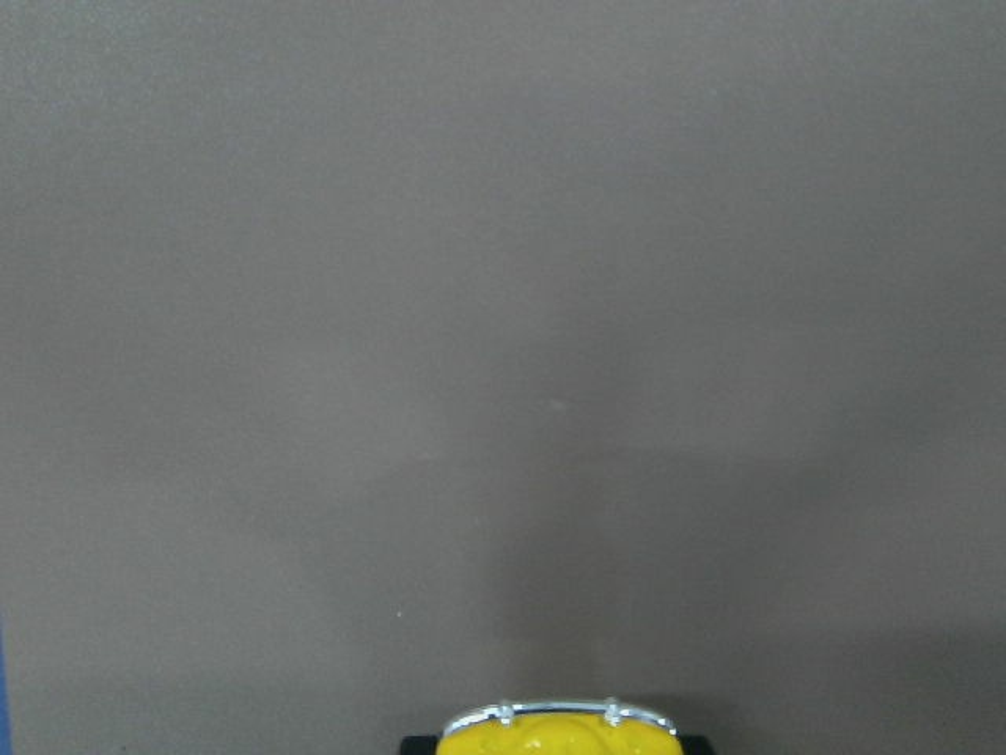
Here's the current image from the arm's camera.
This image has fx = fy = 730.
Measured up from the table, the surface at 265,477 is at 0.0 cm.
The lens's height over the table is 17.1 cm.
